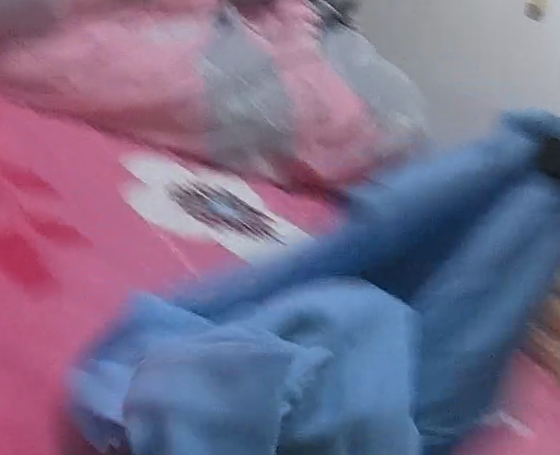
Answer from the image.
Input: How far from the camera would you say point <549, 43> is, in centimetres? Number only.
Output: 172.5
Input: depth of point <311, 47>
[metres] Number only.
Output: 0.914
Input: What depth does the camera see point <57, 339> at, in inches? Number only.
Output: 10.5
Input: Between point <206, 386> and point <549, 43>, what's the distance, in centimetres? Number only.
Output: 204.0
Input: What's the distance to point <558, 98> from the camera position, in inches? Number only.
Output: 66.5
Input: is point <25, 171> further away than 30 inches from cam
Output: no
